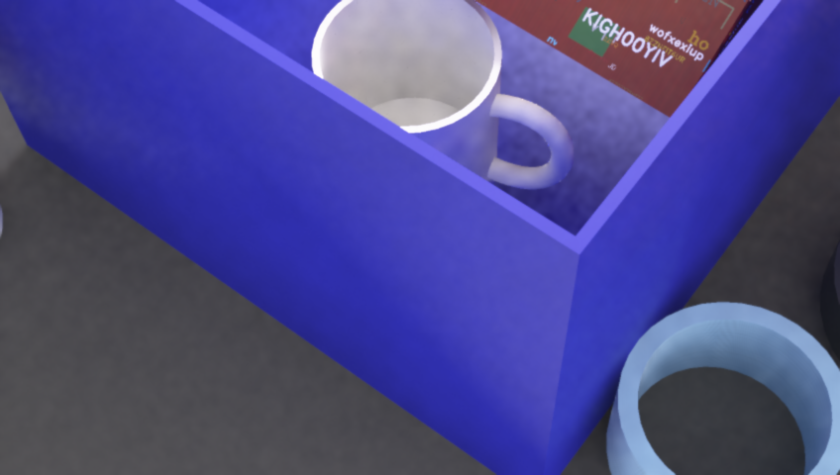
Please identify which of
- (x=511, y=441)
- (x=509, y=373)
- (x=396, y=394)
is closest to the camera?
(x=509, y=373)

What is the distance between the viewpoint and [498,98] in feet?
1.92

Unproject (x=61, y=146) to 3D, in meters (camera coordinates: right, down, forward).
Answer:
(-0.164, -0.041, 0.641)

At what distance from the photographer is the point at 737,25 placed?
0.56 m

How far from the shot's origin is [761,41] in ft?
1.45

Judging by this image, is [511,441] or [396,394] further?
[396,394]

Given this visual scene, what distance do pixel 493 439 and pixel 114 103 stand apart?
0.20 metres

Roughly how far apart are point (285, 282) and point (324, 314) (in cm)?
2.1

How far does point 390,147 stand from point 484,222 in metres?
0.04

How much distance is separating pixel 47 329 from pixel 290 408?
0.387 ft

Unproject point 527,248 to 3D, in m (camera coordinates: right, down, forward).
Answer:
(0.031, 0.003, 0.410)

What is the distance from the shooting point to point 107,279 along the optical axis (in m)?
0.64

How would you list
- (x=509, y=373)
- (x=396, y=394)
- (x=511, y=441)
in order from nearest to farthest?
(x=509, y=373) → (x=511, y=441) → (x=396, y=394)

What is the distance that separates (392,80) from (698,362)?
19.3cm

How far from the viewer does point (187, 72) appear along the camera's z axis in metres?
0.48

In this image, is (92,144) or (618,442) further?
(92,144)

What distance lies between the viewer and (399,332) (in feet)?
1.76

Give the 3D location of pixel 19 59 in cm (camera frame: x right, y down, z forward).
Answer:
(-16.7, -7.4, 58.5)

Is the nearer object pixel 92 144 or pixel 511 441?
pixel 511 441

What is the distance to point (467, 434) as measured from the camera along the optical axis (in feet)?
1.89

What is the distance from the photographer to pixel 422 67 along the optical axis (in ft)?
2.15

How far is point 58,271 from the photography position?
643mm

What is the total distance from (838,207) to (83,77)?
344mm
